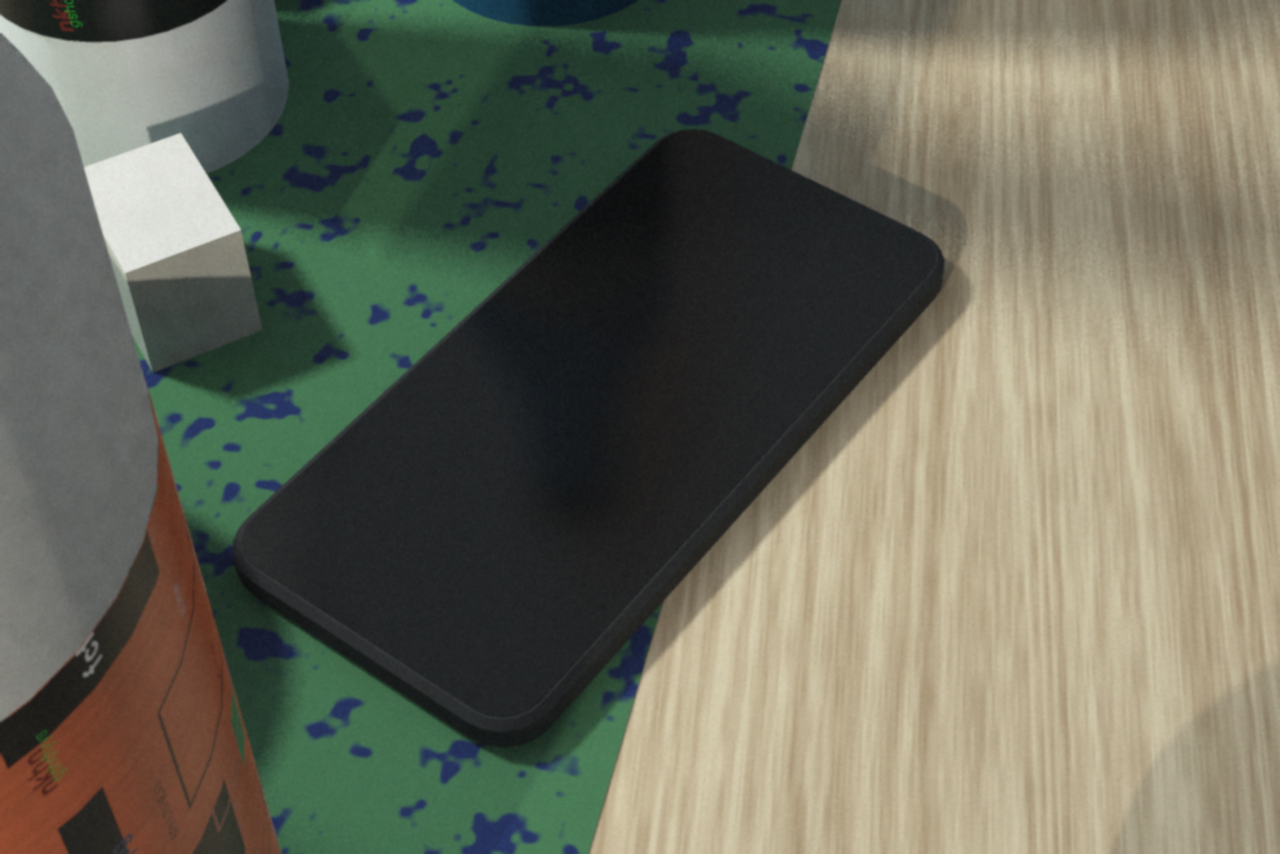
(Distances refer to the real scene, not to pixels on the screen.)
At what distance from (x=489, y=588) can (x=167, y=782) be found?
15.4 cm

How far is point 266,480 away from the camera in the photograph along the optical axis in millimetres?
403

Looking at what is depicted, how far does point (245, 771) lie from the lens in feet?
0.835

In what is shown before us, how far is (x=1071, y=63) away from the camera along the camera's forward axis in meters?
0.480

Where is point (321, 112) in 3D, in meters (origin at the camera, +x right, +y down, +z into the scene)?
(-0.072, -0.071, 0.472)

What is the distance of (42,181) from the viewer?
0.586 feet

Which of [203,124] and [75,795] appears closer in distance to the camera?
[75,795]

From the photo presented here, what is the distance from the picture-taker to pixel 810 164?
459mm

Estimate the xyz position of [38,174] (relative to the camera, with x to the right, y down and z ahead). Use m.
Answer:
(-0.051, -0.021, 0.178)

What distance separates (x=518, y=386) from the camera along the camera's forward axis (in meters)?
0.407

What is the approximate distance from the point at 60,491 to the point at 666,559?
203 mm

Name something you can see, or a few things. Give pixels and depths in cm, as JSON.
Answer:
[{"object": "block", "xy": [173, 252], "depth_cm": 40.3}]

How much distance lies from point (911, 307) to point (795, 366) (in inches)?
1.16

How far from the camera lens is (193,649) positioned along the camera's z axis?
22.6cm

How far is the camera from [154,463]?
0.210 meters

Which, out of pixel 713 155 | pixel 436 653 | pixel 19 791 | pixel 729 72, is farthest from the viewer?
pixel 729 72

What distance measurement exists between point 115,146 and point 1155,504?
0.748ft

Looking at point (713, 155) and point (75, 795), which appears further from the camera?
point (713, 155)
